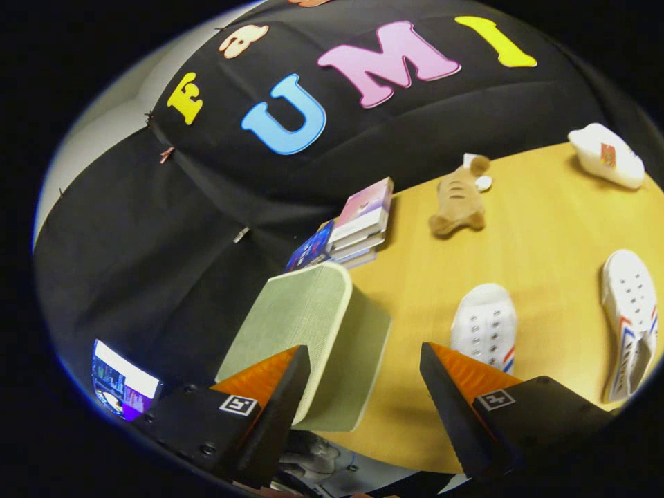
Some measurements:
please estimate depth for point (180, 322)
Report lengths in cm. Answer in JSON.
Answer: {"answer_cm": 81.1}
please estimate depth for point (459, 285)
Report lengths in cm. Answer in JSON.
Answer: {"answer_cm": 34.1}
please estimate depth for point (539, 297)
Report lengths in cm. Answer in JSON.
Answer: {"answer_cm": 21.4}
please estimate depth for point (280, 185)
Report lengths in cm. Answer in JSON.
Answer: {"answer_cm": 99.3}
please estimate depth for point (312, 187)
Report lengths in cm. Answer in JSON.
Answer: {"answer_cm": 94.4}
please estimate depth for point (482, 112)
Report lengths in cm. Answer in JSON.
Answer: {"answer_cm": 44.9}
